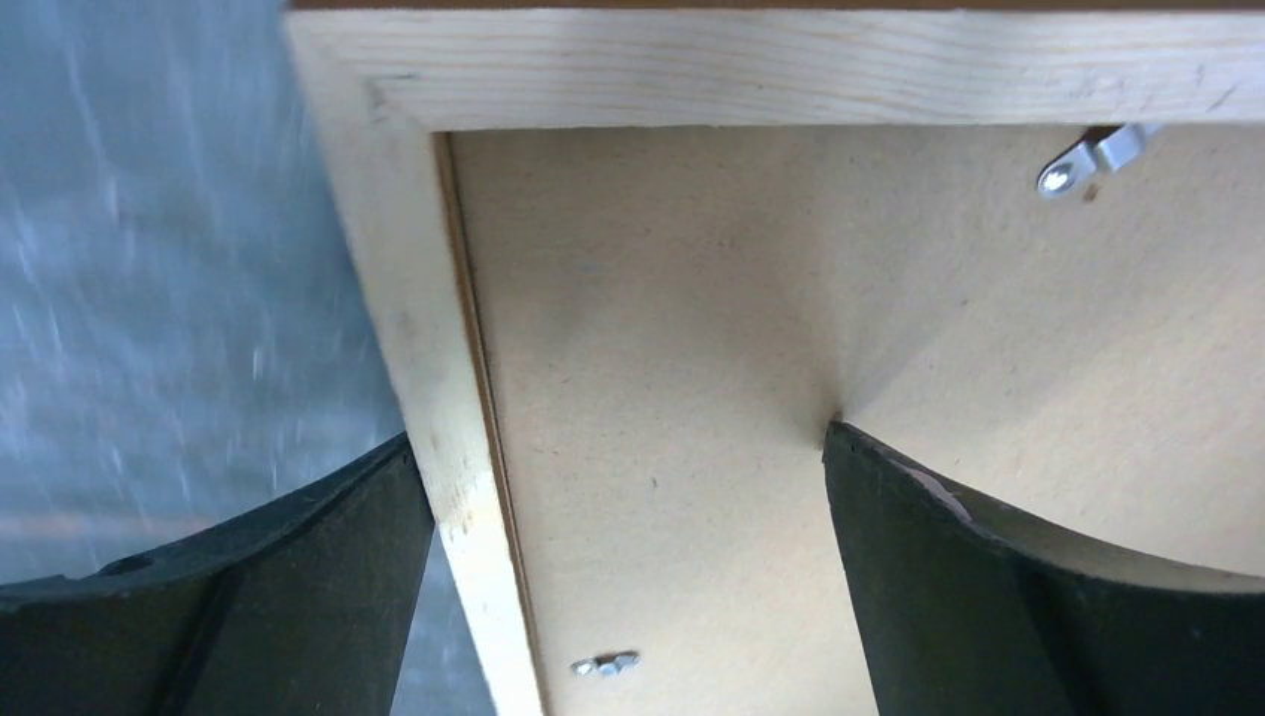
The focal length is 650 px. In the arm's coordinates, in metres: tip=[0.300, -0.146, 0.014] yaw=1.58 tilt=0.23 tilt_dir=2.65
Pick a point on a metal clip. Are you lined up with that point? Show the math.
Metal clip: at (1113, 145)
Going straight down, the gripper lands at: (634, 440)
Error right in the image: about 0.083 m
Error up in the image: about 0.067 m
Image right, in the arm's axes = (cos(yaw), sin(yaw)) = (cos(1.58), sin(1.58)) = (-0.009, 1.000)
Image up, in the arm's axes = (-sin(yaw), cos(yaw)) = (-1.000, -0.009)
Move = error right * image right + error up * image up = 0.083 * (-0.009, 1.000) + 0.067 * (-1.000, -0.009) = (-0.068, 0.082) m
Target = tip + move = (0.300, -0.146) + (-0.068, 0.082) = (0.232, -0.064) m
Length of the move = sqrt((-0.068)^2 + 0.082^2) = 0.107 m
Lined up (within 0.02 m)? 0.107 >= 0.02, so no
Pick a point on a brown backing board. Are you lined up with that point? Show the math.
Brown backing board: at (740, 279)
Going straight down, the gripper lands at: (634, 440)
Error right in the image: about 0.020 m
Error up in the image: about 0.043 m
Image right, in the arm's axes = (cos(yaw), sin(yaw)) = (cos(1.58), sin(1.58)) = (-0.009, 1.000)
Image up, in the arm's axes = (-sin(yaw), cos(yaw)) = (-1.000, -0.009)
Move = error right * image right + error up * image up = 0.020 * (-0.009, 1.000) + 0.043 * (-1.000, -0.009) = (-0.043, 0.020) m
Target = tip + move = (0.300, -0.146) + (-0.043, 0.020) = (0.257, -0.126) m
Length of the move = sqrt((-0.043)^2 + 0.020^2) = 0.047 m
Lined up (within 0.02 m)? 0.047 >= 0.02, so no
